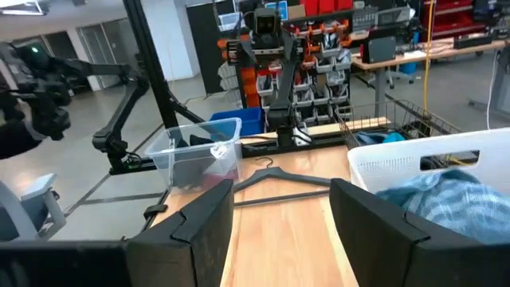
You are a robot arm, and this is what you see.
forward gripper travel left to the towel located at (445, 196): 5.1 inches
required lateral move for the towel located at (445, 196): right
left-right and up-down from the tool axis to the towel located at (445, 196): 7.2 inches to the right; 3.4 inches down
